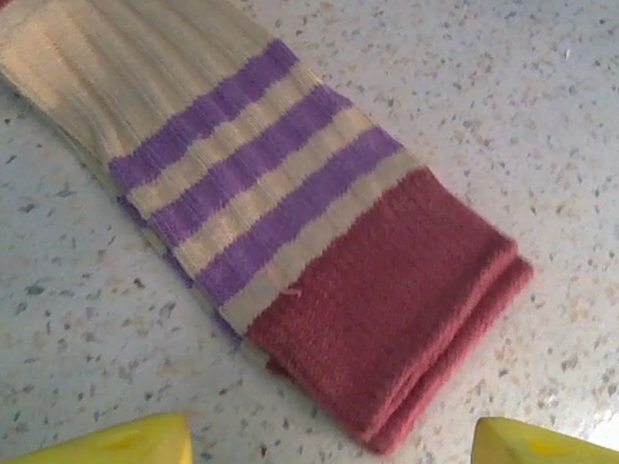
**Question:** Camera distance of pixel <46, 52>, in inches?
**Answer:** Depth: 7.3 inches.

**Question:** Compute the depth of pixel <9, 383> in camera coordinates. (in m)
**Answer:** I'd estimate 0.153 metres.

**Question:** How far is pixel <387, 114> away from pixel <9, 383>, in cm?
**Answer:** About 14.3 centimetres, straight-line.

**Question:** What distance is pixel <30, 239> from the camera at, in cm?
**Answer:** 16.7 centimetres, roughly.

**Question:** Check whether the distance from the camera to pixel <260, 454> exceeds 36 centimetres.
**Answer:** Nope.

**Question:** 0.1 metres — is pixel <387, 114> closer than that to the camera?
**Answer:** Nope.

